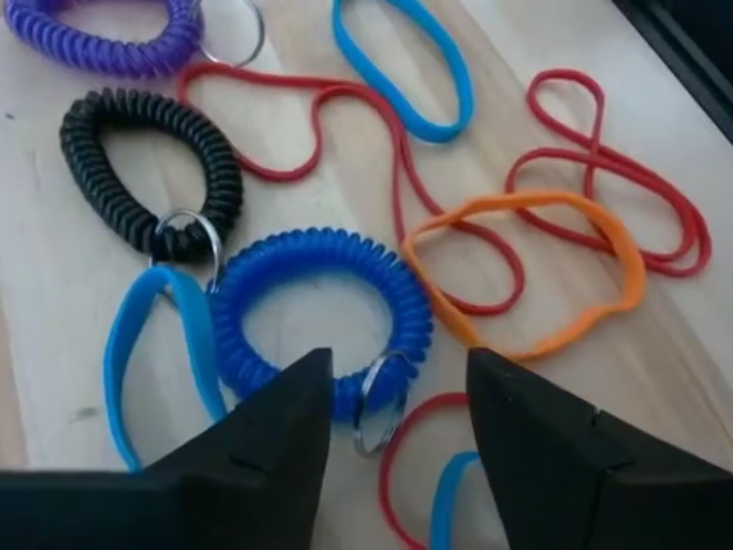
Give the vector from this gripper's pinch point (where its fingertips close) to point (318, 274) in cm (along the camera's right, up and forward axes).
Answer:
(-2.1, 2.0, 2.0)

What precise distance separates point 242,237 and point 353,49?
0.08m

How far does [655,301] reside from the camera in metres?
0.14

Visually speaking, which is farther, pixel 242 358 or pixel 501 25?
pixel 501 25

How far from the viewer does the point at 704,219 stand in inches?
6.23

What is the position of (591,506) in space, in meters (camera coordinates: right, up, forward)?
(0.028, -0.029, 0.062)

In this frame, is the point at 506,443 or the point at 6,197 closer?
the point at 506,443

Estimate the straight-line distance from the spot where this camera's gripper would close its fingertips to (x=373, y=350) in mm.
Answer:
15

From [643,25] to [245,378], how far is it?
202 millimetres

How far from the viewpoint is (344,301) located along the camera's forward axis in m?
0.13

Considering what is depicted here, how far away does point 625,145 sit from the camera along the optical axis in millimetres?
167

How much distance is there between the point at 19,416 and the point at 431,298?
9.9 centimetres

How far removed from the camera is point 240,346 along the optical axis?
112 millimetres

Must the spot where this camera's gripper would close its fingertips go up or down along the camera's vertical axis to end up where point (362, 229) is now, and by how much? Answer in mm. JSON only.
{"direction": "up", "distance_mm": 33}

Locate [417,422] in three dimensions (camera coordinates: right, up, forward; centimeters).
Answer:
(1.2, -3.5, 11.7)

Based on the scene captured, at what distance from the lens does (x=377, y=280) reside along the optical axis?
0.13m

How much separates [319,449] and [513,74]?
0.479ft

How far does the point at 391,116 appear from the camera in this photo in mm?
155

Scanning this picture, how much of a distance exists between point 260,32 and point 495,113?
8.3 centimetres

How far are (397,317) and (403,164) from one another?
0.169ft

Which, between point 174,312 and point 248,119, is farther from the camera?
point 248,119

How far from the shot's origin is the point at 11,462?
101 mm

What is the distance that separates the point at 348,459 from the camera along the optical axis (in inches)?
4.39

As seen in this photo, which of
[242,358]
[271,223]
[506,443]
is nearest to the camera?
[506,443]

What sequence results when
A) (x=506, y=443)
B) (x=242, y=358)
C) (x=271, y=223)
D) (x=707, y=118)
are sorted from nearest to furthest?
(x=506, y=443)
(x=242, y=358)
(x=271, y=223)
(x=707, y=118)

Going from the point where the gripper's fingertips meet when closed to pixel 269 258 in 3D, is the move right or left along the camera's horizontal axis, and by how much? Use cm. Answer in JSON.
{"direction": "left", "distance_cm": 3.3}

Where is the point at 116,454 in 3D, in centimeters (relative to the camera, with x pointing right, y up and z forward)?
(-5.4, -3.9, 10.4)
